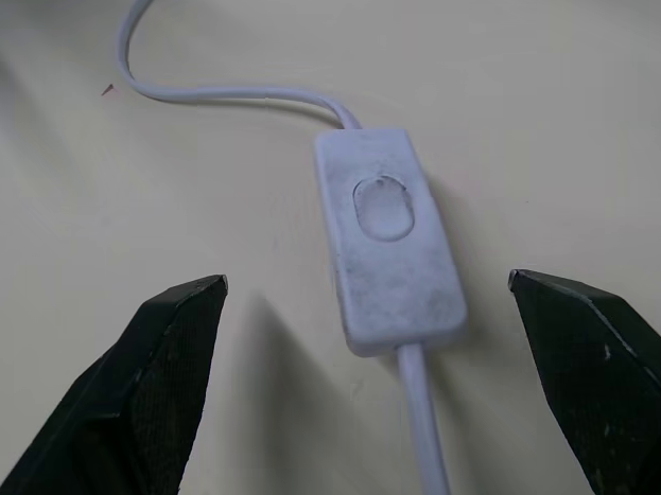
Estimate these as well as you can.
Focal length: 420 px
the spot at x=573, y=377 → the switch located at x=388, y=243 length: 5 cm.
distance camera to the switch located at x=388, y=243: 10 cm.
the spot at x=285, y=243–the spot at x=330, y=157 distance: 3 cm.
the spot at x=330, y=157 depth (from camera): 11 cm.
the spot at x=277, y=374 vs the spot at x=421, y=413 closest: The spot at x=421, y=413.
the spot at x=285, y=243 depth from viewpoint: 13 cm.
